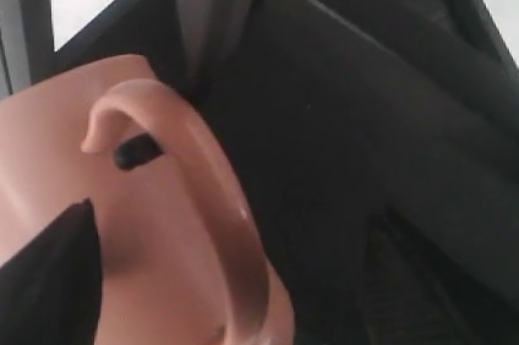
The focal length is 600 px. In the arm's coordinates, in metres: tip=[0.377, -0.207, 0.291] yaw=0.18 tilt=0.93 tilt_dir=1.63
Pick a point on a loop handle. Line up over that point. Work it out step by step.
Loop handle: pixel (222, 225)
Spot straight below the gripper: (233, 247)
Gap right in the picture ≈ -0.004 m
Gap up in the picture ≈ 0.001 m
Picture right, in the arm's axes = (cos(yaw), sin(yaw)) = (cos(0.18), sin(0.18)) = (0.984, 0.179)
Picture up, in the arm's axes = (-sin(yaw), cos(yaw)) = (-0.179, 0.984)
Move = gap right · picture right + gap up · picture up = -0.004 · (0.984, 0.179) + 0.001 · (-0.179, 0.984) = (-0.004, 0.000) m
New position = tip + move = (0.377, -0.207) + (-0.004, 0.000) = (0.373, -0.207) m
Length of the move = √((-0.004)² + 0.000²) = 0.004 m
Lined up already (within 0.02 m)? 0.004 < 0.02, so yes
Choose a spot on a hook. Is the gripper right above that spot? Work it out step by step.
Hook: pixel (136, 152)
Spot straight below the gripper: (233, 247)
Gap right in the picture ≈ -0.021 m
Gap up in the picture ≈ 0.014 m
Picture right, in the arm's axes = (cos(yaw), sin(yaw)) = (cos(0.18), sin(0.18)) = (0.984, 0.179)
Picture up, in the arm's axes = (-sin(yaw), cos(yaw)) = (-0.179, 0.984)
Move = gap right · picture right + gap up · picture up = -0.021 · (0.984, 0.179) + 0.014 · (-0.179, 0.984) = (-0.023, 0.010) m
New position = tip + move = (0.377, -0.207) + (-0.023, 0.010) = (0.354, -0.197) m
Length of the move = √((-0.023)² + 0.010²) = 0.025 m
Lined up (within 0.02 m)? 0.025 ≥ 0.02, so no
